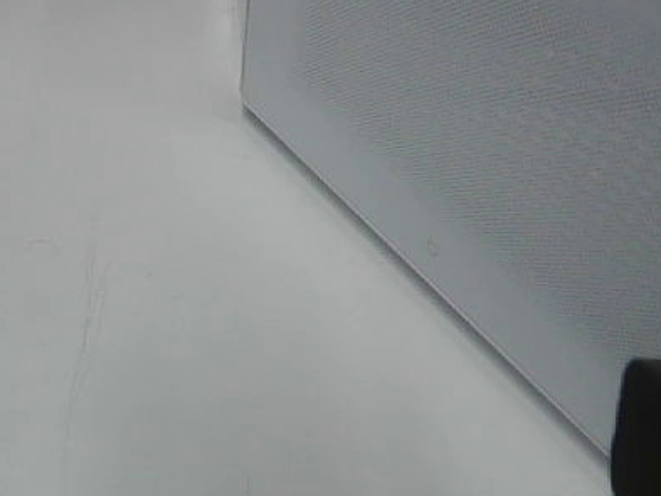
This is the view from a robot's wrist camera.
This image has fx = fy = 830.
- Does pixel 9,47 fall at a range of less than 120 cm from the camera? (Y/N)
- Y.
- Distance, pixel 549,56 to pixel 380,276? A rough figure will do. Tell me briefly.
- The actual distance between pixel 549,56 and pixel 380,276 is close to 18 cm.
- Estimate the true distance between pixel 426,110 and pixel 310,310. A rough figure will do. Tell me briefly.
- Taking depth into account, pixel 426,110 and pixel 310,310 are 13 cm apart.
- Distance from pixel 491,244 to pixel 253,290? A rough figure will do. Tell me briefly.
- The straight-line distance between pixel 253,290 and pixel 491,244 is 13 cm.
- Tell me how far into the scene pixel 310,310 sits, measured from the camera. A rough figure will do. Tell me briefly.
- Relative to the camera, pixel 310,310 sits at a depth of 45 cm.
